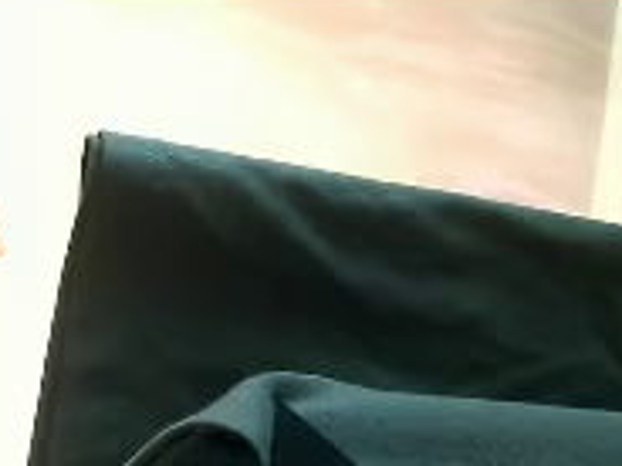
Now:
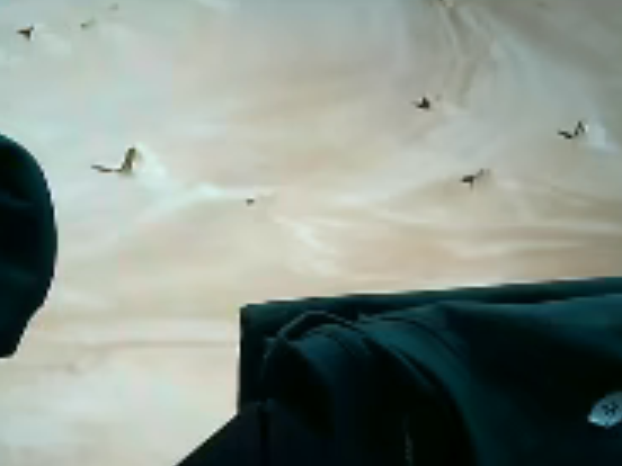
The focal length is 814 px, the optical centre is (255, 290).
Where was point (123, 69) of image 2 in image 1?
out of view
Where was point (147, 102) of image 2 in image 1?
out of view
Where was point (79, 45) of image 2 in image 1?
out of view
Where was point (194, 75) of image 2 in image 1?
out of view
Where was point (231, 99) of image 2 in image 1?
out of view
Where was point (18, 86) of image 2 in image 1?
out of view
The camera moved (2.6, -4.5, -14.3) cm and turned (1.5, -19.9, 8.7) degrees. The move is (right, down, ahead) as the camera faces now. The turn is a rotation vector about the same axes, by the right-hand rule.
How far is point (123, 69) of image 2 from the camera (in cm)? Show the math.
Same point in image 1: out of view, so can't triangulate
Depth by eye: about 43.0 cm
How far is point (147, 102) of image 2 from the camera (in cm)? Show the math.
Same point in image 1: out of view, so can't triangulate
Depth by eye: about 42.9 cm
